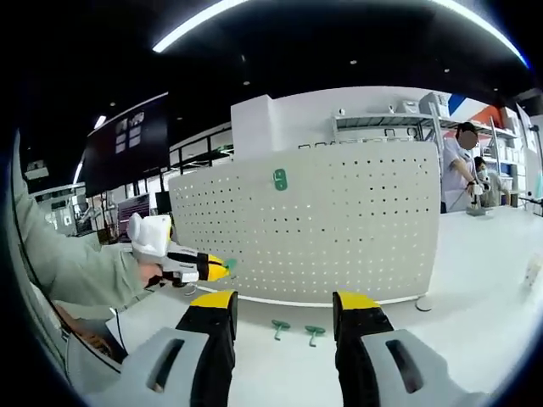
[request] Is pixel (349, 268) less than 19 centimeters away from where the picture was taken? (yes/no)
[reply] no
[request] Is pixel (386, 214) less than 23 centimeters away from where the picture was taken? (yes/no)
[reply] no
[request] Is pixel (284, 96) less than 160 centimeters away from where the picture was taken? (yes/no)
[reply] no
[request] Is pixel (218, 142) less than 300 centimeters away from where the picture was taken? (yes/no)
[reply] no
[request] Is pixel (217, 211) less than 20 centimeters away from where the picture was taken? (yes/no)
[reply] no
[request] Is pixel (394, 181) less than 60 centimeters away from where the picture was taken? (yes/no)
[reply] yes
